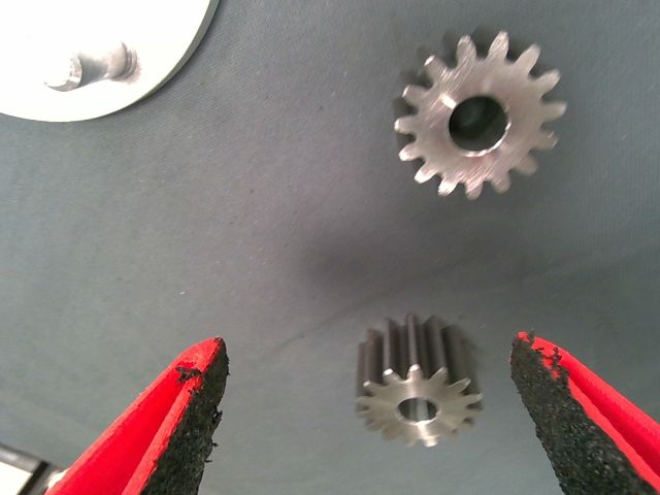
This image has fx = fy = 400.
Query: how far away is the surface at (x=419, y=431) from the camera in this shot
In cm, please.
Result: 16.7 cm
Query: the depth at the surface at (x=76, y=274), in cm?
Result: 17.8 cm
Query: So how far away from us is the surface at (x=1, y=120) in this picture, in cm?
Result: 14.1 cm
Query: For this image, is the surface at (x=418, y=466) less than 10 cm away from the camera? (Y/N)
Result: N
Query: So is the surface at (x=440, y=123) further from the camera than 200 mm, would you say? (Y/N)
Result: N
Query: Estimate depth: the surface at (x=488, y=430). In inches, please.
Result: 8.3 in
